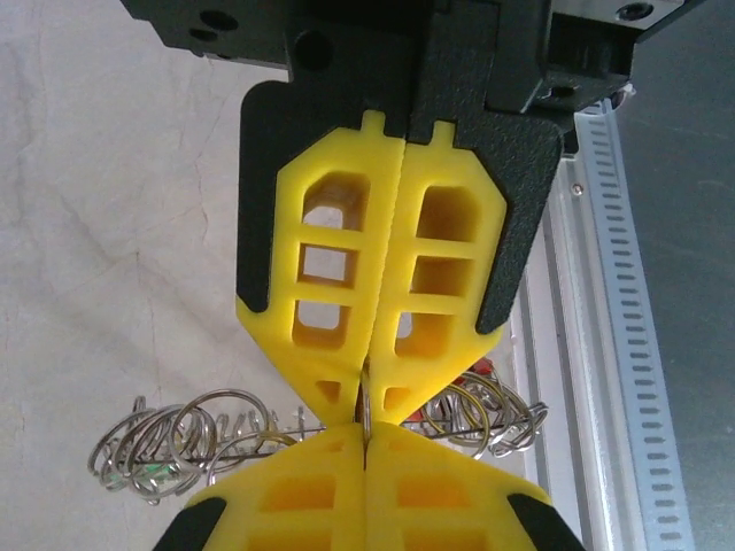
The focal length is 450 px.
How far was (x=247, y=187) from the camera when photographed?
73 mm

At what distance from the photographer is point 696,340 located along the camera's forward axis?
37.8 cm

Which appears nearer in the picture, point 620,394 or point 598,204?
point 620,394

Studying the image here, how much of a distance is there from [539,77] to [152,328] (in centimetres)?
29.8

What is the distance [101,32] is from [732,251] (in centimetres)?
58.1

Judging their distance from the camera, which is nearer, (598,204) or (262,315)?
(262,315)

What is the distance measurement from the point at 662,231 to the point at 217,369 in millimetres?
396

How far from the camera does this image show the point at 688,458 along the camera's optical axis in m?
0.35

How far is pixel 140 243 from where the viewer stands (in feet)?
1.05

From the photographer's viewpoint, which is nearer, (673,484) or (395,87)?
(395,87)

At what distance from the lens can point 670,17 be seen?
82 mm

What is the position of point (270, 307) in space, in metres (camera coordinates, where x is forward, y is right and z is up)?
(0.082, -0.016, -0.005)

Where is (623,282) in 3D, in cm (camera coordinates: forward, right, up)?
(38.1, 22.3, -0.5)

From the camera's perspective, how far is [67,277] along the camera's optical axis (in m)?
0.30

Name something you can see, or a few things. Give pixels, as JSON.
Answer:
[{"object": "red tag", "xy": [485, 370]}]

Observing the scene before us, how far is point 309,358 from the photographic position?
86 mm

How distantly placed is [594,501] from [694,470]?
0.09 metres

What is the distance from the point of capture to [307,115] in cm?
7.1
